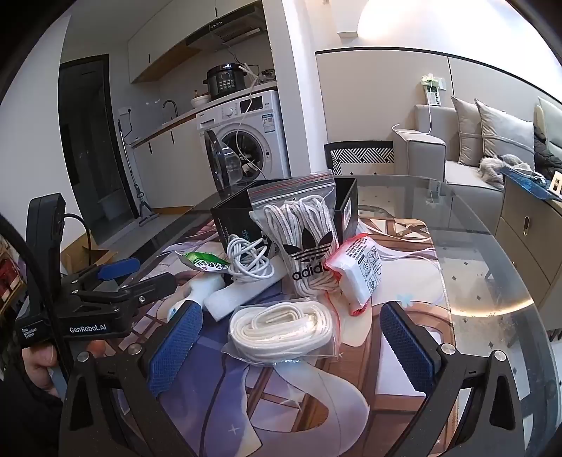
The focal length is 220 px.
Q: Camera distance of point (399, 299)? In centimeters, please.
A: 19.0 centimeters
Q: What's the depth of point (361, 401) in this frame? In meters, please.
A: 0.116 meters
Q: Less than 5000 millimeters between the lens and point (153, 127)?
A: yes
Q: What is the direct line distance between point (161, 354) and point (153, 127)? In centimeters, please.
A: 275.4 centimeters
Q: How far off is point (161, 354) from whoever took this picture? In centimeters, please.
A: 6.3 centimeters
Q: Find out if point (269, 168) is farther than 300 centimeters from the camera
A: no
